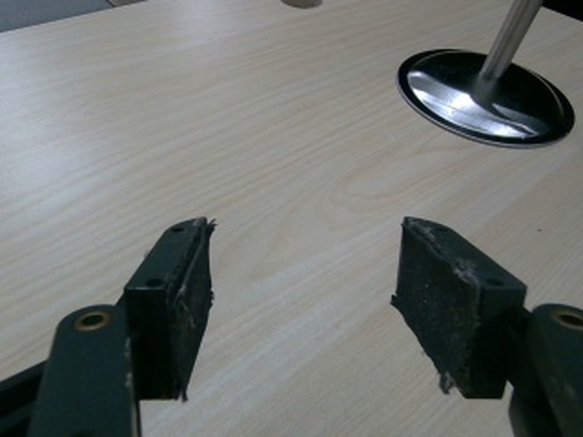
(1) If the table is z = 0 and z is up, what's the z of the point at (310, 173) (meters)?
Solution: 0.00 m
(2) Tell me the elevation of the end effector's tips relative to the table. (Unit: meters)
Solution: 0.09 m
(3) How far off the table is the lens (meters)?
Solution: 0.18 m
